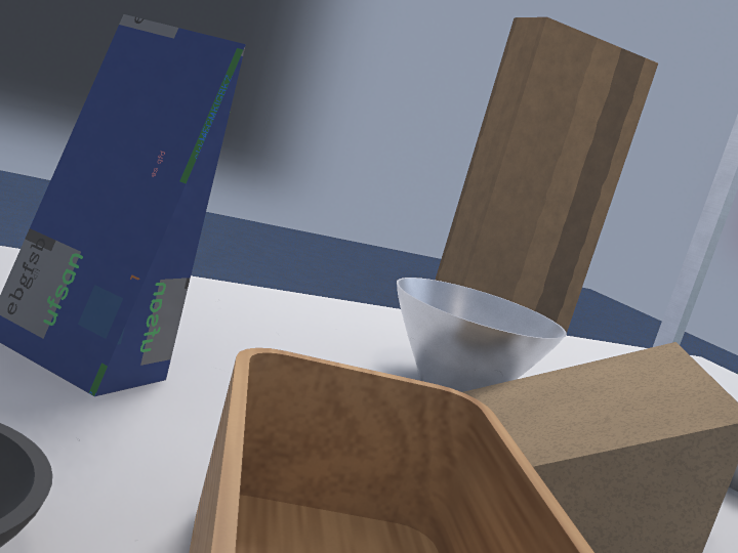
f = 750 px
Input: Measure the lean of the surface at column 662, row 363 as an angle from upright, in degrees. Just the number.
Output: 58
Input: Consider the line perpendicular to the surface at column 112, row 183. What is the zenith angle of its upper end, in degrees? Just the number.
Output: 75
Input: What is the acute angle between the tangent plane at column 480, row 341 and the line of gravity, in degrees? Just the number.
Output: 27
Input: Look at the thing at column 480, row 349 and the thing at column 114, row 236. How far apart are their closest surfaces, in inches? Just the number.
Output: 5.7
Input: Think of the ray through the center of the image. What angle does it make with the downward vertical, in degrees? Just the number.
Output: 79
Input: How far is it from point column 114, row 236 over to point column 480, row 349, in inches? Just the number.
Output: 8.6
